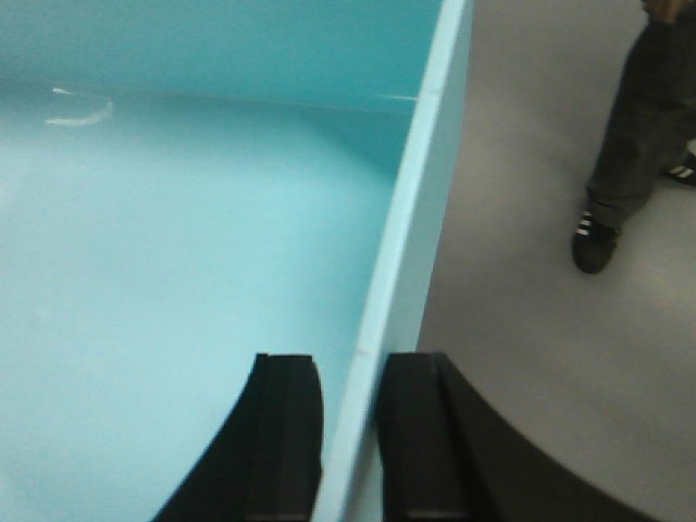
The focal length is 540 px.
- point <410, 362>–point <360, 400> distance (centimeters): 1.4
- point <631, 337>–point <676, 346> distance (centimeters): 9.1
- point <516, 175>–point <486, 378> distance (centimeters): 53.8
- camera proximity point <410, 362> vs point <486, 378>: point <410, 362>
